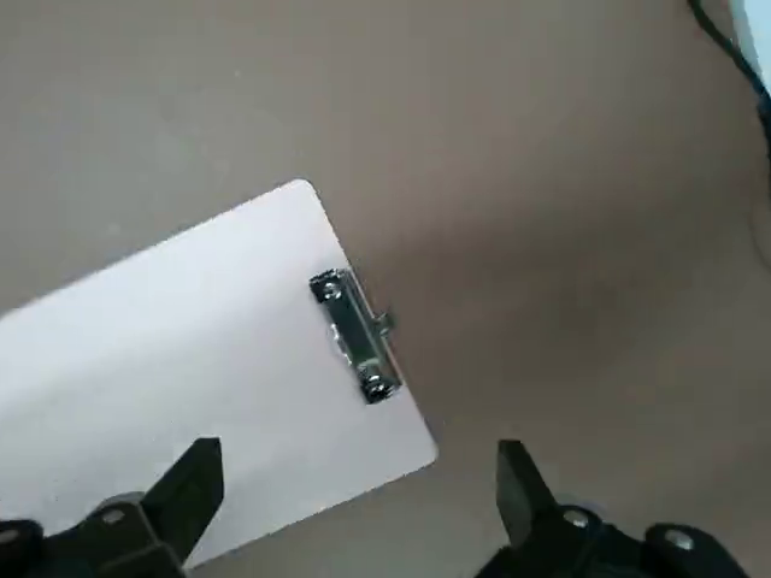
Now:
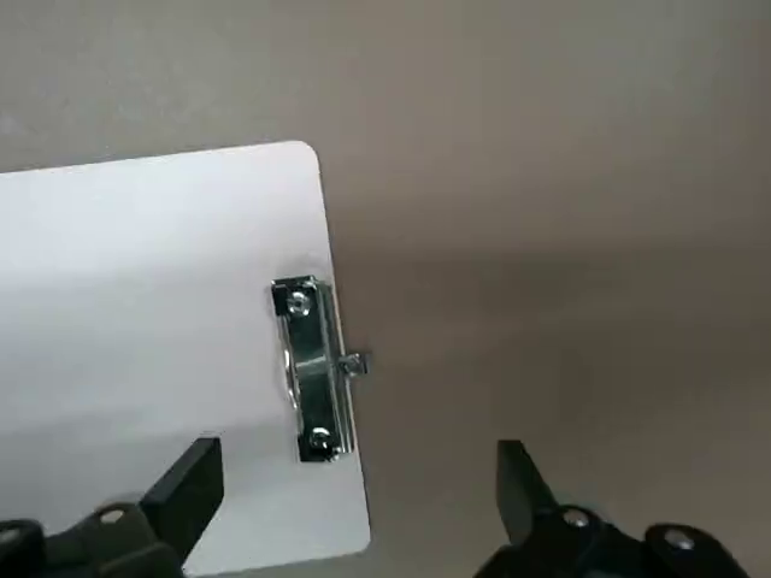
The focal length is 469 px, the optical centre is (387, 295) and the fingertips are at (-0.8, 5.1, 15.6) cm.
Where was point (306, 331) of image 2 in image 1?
[342, 309]
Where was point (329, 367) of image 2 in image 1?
[366, 330]
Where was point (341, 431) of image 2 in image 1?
[390, 374]
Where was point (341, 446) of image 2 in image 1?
[393, 385]
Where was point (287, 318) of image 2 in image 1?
[326, 303]
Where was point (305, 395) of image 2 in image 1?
[355, 355]
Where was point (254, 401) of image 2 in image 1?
[319, 367]
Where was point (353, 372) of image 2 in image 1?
[385, 328]
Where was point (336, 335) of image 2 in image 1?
[364, 305]
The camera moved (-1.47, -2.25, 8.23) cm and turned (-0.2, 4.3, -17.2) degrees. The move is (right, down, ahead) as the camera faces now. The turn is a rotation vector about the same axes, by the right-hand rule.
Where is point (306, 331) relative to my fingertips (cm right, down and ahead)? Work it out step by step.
Match in image 1: (342, 309)
Lens distortion: small
Without the rotation = (342, 309) rotated by (0.2, -4.3, 17.2) degrees = (305, 288)
Parallax in y = 288 - 331 = -43 px
Pixels from centre = 288 - 295 = -7 px
Depth = (focal length * move down - pixels from centre * move ahead) / parallax = (469 * (-2.25) - (-7) * 8.23) / (-43) = (-1055.25 - (-57.61)) / (-43) = -997.64 / (-43) = 23.2 cm
Right of the camera = (x - centre x) * depth / focal length = (306 - 387) * 23.2 / 469 = -4.0 cm
Down from the camera = (y - centre y) * depth / focal length = (331 - 295) * 23.2 / 469 = 1.8 cm
Offset = (right, down, depth) - fingertips = (-4.0, 1.8, 23.2) - (-0.8, 5.1, 15.6) = (-3.2, -3.3, 7.6) cm
Between the fingers? no
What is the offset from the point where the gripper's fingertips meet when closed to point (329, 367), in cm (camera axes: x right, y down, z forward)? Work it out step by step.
Match in image 1: (366, 330)
Lens distortion: small
Without the rotation = (366, 330) rotated by (0.2, -4.3, 17.2) degrees = (322, 316)
Parallax in y = 316 - 367 = -51 px
Pixels from centre = 316 - 295 = 21 px
Depth = (focal length * move down - pixels from centre * move ahead) / parallax = (469 * (-2.25) - 21 * 8.23) / (-51) = (-1055.25 - 172.83) / (-51) = -1228.08 / (-51) = 24.1 cm
Right of the camera = (x - centre x) * depth / focal length = (329 - 387) * 24.1 / 469 = -3.0 cm
Down from the camera = (y - centre y) * depth / focal length = (367 - 295) * 24.1 / 469 = 3.7 cm
Offset = (right, down, depth) - fingertips = (-3.0, 3.7, 24.1) - (-0.8, 5.1, 15.6) = (-2.2, -1.4, 8.5) cm
Between the fingers? no
